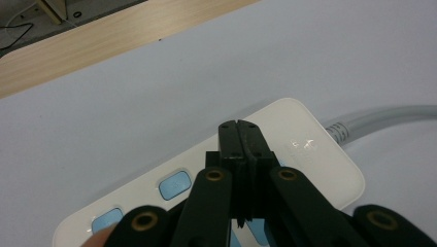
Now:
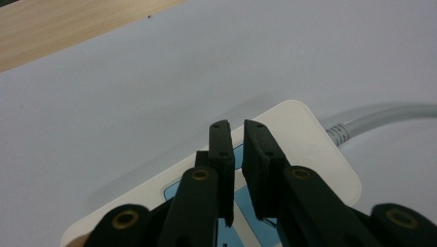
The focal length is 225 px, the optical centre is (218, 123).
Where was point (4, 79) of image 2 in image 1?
[31, 94]
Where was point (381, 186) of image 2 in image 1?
[394, 190]
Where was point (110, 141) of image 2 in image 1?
[115, 146]
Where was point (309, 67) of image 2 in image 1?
[308, 75]
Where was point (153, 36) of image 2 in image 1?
[162, 55]
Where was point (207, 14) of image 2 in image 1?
[211, 35]
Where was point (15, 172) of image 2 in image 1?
[25, 174]
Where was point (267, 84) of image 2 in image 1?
[266, 92]
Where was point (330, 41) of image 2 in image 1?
[327, 52]
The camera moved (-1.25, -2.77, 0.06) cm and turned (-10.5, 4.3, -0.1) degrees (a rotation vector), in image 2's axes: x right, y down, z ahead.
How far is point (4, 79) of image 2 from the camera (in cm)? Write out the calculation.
Match in image 1: (31, 94)
Lens distortion: small
Without the rotation = (31, 94) rotated by (10.5, -4.3, 0.1) degrees = (-9, 46)
Disparity in y = 46 - 79 = -33 px
Pixels from centre = 46 - 123 = -77 px
Depth = (focal length × move down - pixels from centre × move ahead) / disparity = (225 × (-2.77) - (-77) × 0.06) / (-33) = (-623.25 - (-4.62)) / (-33) = -618.63 / (-33) = 18.7 cm
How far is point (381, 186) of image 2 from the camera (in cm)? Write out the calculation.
Match in image 1: (394, 190)
Lens distortion: small
Without the rotation = (394, 190) rotated by (10.5, -4.3, 0.1) degrees = (363, 145)
Disparity in y = 145 - 186 = -41 px
Pixels from centre = 145 - 123 = 22 px
Depth = (focal length × move down - pixels from centre × move ahead) / disparity = (225 × (-2.77) - 22 × 0.06) / (-41) = (-623.25 - 1.32) / (-41) = -624.57 / (-41) = 15.2 cm
